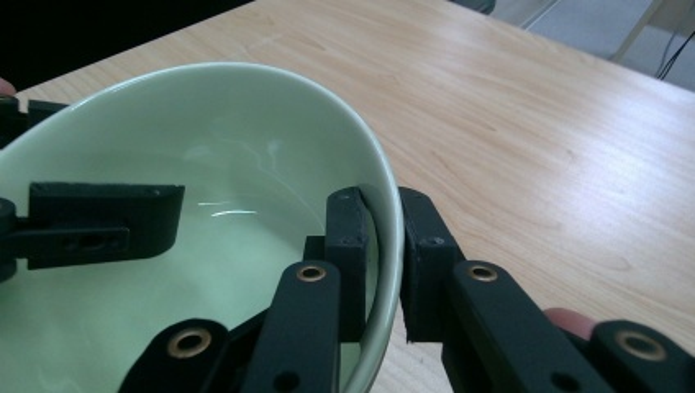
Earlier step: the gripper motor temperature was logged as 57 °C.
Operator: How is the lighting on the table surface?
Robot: Light reflects off the table, leaving a bright glare on its right side.
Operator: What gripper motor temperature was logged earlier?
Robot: 57 °C
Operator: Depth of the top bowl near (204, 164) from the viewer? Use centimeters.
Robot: 14.2
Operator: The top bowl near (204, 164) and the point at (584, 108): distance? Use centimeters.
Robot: 31.8
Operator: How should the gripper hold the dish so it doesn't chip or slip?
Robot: Grip the rim gently but firmly
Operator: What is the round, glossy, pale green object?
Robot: A bowl
